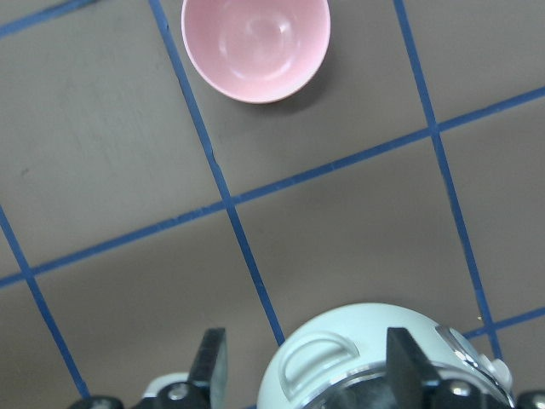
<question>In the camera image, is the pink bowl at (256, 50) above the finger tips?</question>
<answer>yes</answer>
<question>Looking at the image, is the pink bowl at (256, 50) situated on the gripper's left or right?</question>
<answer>left</answer>
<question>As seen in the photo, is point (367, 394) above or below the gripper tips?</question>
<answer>below</answer>
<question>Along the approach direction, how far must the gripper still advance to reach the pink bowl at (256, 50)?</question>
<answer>approx. 26.5 cm</answer>
